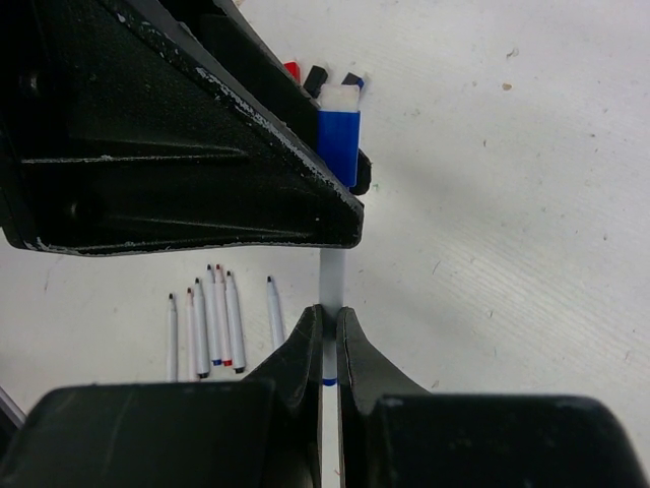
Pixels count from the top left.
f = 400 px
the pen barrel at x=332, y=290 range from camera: 13.9 cm
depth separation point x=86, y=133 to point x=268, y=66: 3.0 cm
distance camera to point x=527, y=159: 29.5 cm
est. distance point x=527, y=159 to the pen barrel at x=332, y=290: 22.7 cm
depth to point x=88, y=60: 8.5 cm
